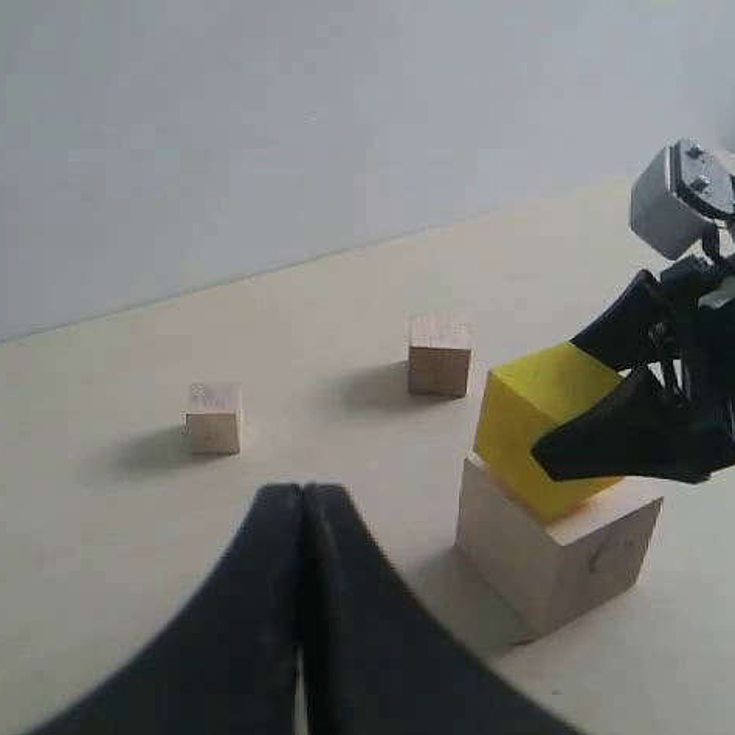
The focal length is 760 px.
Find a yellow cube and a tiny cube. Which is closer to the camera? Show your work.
Yellow cube: pixel (537, 391), depth ≈ 39.4 cm
Tiny cube: pixel (213, 407), depth ≈ 57.5 cm
Comparison: 39.4 < 57.5
Closer to the camera: yellow cube
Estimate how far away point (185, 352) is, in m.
0.705
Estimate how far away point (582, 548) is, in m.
0.419
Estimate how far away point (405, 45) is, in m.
0.762
